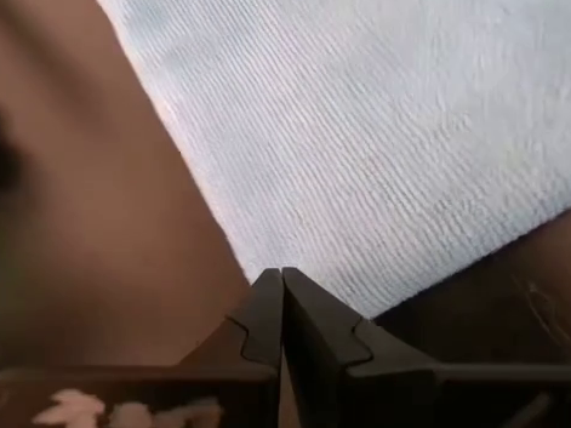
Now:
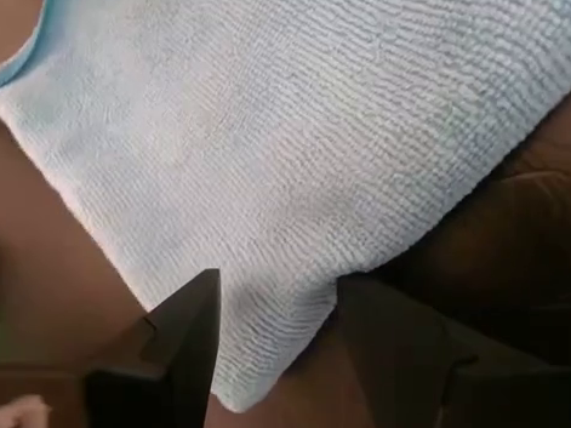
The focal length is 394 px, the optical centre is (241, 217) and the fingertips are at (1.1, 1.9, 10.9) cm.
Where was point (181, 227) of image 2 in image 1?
[279, 162]
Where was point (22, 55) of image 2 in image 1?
out of view
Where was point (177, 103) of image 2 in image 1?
[299, 38]
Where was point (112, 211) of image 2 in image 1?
[210, 131]
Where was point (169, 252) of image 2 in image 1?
[263, 185]
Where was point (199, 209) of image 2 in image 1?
[300, 148]
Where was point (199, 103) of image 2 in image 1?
[324, 44]
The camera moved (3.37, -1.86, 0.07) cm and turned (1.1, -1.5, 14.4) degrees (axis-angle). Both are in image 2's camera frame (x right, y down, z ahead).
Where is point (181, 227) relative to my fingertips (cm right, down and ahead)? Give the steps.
Match in image 1: (279, 162)
Lens distortion: small
Corrected for the turn = (279, 162) rotated by (-1.1, 1.5, -14.4) degrees = (275, 160)
Parallax in x = 275 - 181 = 94 px
Pixels from centre = 275 - 241 = 34 px
Depth = (focal length · move right - pixels from centre · move ahead) / parallax = (394 · 3.37 - 34 · 0.07) / 94 = (1327.78 - 2.38) / 94 = 1325.4 / 94 = 14.1 cm
Right of the camera = (x - centre x) · depth / focal length = (181 - 241) · 14.1 / 394 = -2.1 cm
Down from the camera = (y - centre y) · depth / focal length = (227 - 217) · 14.1 / 394 = 0.4 cm
From the fingertips = (right, down, depth) - fingertips = (-2.1, 0.4, 14.1) - (1.1, 1.9, 10.9) = (-3.2, -1.5, 3.2) cm
Would the fingertips close on that exact spot? no
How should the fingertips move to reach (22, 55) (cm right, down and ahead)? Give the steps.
Match in image 1: out of view, so can't triangulate
Depth ≈ 18.9 cm
Right of the camera ≈ -10.6 cm
Down from the camera ≈ -7.9 cm
From the fingertips = (right, down, depth) - fingertips = (-10.6, -7.9, 18.9) - (1.1, 1.9, 10.9) = (-11.7, -9.8, 8.0) cm
Would the fingertips close on that exact spot? no
